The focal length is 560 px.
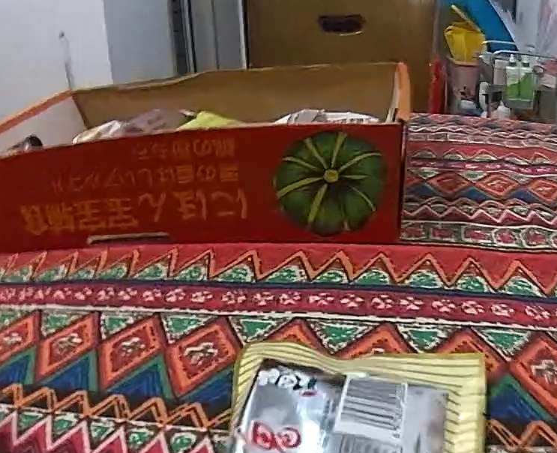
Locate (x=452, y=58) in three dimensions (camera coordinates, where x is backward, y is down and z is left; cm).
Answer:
(-242.7, -80.9, -76.1)

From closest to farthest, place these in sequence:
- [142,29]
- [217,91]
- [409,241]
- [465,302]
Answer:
[465,302], [409,241], [217,91], [142,29]

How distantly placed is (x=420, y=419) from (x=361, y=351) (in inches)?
2.81

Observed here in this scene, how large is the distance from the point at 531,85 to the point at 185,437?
183.8 centimetres

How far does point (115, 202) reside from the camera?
32.5 centimetres

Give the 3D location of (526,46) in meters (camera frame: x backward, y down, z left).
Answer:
(-2.279, -0.879, -1.067)

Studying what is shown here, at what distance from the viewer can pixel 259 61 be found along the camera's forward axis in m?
1.17

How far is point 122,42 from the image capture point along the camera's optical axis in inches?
110.99

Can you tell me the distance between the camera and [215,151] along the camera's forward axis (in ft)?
0.98

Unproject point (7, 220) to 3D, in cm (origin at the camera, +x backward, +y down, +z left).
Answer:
(-34.5, -1.3, 18.1)

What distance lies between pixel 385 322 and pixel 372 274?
0.04 metres

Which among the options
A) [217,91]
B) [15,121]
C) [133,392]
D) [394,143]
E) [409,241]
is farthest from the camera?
[217,91]

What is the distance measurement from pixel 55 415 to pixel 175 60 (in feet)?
11.76

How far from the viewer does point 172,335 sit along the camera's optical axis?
9.66 inches

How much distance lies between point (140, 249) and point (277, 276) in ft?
0.32

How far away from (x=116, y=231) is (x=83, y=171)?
43mm

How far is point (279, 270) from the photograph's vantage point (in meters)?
0.29

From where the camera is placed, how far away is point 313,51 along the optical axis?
3.743 feet

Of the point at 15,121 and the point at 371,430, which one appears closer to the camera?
the point at 371,430

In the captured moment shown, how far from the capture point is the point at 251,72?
19.82 inches

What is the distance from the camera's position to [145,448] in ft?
0.60

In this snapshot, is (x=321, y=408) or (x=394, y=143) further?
(x=394, y=143)

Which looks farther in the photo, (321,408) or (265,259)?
(265,259)
